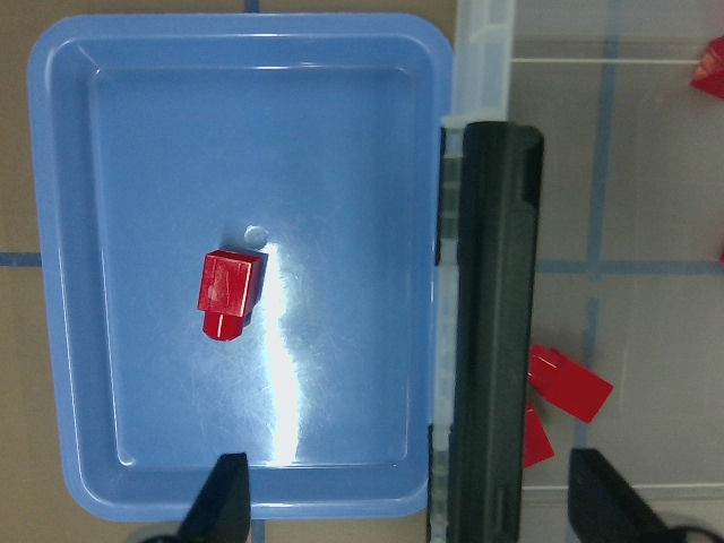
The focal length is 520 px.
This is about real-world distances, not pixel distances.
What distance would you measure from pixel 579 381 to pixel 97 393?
0.332 m

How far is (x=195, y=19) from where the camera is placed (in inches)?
12.69

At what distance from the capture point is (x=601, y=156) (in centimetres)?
36.3

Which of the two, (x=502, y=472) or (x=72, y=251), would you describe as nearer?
(x=502, y=472)

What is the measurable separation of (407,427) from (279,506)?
10.7 cm

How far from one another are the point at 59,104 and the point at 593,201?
14.12 inches

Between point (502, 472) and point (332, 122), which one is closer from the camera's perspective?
point (502, 472)

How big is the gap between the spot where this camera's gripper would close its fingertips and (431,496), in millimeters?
82

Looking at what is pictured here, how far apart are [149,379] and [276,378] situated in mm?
92

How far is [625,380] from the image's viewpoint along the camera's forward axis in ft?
1.268

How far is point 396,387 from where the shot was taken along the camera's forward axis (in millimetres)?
385

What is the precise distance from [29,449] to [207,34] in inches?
12.71

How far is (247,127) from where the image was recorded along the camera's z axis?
0.356 m

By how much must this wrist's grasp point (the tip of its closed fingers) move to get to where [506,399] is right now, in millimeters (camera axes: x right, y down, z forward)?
(41, -10, 37)

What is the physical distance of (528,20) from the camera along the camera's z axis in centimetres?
33.7

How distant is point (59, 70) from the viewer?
0.326 metres

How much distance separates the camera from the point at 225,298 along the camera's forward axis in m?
0.344

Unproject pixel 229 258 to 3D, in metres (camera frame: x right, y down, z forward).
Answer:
(-0.088, -0.010, 0.342)

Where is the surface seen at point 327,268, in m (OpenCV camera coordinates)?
(-0.027, -0.004, 0.372)

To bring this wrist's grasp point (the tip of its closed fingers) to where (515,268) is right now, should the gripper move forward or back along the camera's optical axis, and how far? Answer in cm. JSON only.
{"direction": "forward", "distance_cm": 2.9}

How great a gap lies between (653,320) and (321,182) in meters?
0.259

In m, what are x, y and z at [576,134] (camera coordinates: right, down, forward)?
(0.145, -0.096, 0.361)

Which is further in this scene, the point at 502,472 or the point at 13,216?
the point at 13,216

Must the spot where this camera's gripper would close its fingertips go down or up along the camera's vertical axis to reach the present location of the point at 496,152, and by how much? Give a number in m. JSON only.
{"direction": "up", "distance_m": 0.100}

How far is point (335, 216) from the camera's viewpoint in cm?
36.6
